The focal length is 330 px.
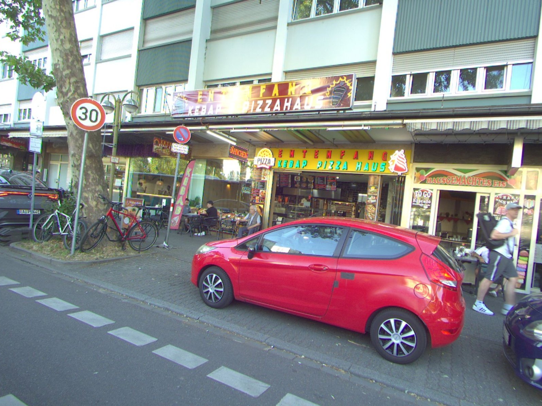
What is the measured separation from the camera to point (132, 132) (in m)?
11.9

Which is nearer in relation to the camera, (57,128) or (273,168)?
(273,168)

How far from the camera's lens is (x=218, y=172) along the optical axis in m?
13.8

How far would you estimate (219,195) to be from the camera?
14.0m

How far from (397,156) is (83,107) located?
24.8ft

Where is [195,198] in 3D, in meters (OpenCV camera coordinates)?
(-2.99, -0.19, 13.36)

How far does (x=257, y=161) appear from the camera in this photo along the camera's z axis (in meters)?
11.4

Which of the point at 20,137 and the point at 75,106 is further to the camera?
the point at 20,137

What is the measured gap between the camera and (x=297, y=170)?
10.8m

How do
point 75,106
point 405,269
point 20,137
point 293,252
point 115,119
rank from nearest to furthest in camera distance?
point 405,269 < point 293,252 < point 75,106 < point 115,119 < point 20,137

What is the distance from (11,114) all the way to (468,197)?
80.5 feet

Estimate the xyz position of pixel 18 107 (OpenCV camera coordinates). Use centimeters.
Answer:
(-1503, -551, 2020)

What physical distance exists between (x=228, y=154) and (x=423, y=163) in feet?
21.6

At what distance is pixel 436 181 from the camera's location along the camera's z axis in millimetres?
8712

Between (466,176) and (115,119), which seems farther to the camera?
(115,119)

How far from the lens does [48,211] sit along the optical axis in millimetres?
7423

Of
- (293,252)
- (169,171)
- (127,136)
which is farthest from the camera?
(169,171)

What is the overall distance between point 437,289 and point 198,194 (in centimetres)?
1094

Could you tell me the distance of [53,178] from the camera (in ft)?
60.5

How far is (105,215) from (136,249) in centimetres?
100

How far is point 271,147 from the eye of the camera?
37.0 ft

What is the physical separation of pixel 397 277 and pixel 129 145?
14.0 m

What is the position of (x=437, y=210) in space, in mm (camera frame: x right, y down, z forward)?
(4332, 197, 8646)
